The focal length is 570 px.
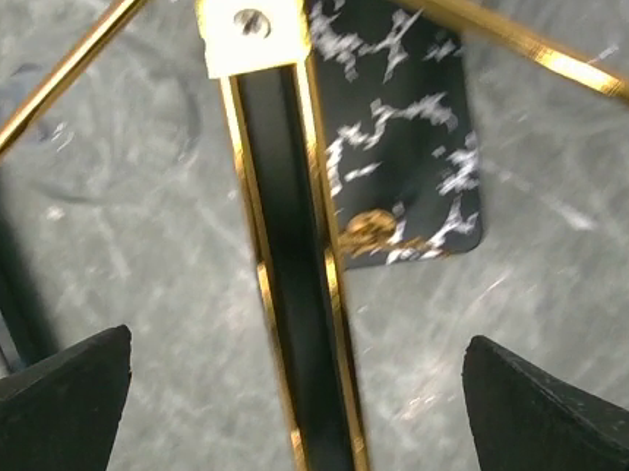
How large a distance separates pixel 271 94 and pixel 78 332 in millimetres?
377

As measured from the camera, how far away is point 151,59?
15.42 inches

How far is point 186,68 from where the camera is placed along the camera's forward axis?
0.389m

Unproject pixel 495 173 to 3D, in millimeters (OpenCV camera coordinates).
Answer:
(116, -40, 371)

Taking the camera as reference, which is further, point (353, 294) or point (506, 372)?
point (353, 294)

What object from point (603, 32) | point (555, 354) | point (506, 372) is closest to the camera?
point (506, 372)

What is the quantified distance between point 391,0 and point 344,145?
89 mm

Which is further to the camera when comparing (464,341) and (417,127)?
(464,341)

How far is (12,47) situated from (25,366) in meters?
0.225

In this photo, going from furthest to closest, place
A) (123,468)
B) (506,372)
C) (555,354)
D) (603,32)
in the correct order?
(123,468) > (555,354) > (603,32) > (506,372)

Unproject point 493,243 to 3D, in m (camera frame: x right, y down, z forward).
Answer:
(0.118, 0.006, 0.378)

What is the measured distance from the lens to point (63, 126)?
409mm

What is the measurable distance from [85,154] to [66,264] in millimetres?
83

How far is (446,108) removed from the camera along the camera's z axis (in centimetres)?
35.5

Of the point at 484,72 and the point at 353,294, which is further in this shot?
the point at 353,294

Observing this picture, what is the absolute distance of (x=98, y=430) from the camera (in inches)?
4.93

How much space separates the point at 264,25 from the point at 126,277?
341 mm

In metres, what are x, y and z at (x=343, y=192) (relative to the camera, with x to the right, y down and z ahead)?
(0.018, -0.027, 0.367)

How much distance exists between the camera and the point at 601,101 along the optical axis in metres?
0.354

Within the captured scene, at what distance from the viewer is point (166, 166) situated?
0.402m

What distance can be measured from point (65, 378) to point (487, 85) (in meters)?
0.322

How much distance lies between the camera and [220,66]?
114 mm

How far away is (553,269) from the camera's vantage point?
1.229 ft
